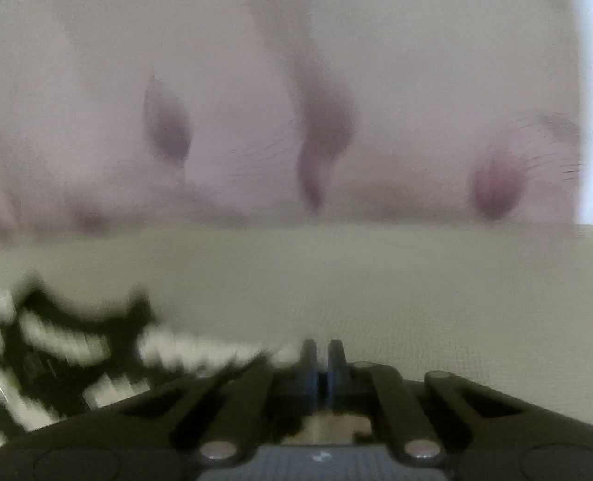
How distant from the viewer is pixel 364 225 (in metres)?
0.286

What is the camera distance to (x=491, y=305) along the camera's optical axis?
18.9 centimetres

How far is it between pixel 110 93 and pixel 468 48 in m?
0.305

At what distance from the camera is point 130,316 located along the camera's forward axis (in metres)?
0.219

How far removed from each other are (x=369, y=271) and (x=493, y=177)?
0.434 feet

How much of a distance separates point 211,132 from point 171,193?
0.259 feet

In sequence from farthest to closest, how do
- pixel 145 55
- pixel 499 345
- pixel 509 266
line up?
pixel 145 55 > pixel 509 266 > pixel 499 345

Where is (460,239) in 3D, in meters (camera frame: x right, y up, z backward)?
(0.128, 0.002, -0.253)

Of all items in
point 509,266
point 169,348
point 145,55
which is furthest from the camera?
point 145,55

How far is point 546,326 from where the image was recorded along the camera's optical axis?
16.5 centimetres

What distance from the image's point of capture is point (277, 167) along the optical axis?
292 mm

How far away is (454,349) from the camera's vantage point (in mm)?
167

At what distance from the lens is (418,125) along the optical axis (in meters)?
0.229

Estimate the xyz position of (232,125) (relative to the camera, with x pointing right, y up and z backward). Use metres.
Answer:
(-0.054, 0.097, -0.279)

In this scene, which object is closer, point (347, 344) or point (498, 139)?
point (347, 344)

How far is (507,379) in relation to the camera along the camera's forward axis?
0.468 feet

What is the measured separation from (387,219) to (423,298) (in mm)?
93

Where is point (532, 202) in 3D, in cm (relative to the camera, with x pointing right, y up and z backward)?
(20.5, 3.7, -25.4)

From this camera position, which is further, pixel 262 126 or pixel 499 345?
pixel 262 126

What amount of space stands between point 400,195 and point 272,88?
132 millimetres

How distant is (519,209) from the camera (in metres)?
0.260

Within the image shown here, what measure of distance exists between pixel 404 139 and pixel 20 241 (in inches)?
20.45
